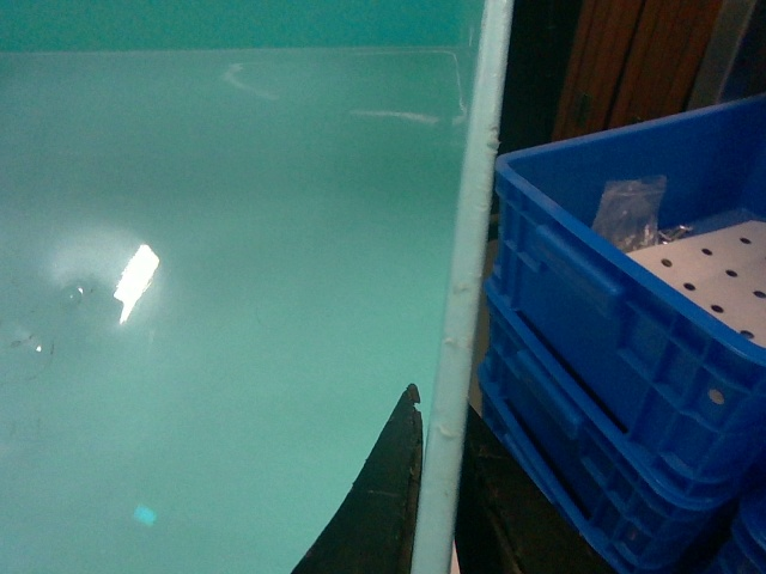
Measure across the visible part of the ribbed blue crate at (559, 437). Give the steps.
Real span ≈ 30.2 cm
Edges: (481, 369), (686, 547)
Span in the image = √((686 − 481)² + (547 − 369)²) = 271 px
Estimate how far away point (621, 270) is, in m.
0.353
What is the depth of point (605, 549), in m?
0.487
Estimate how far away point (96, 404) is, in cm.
16.6
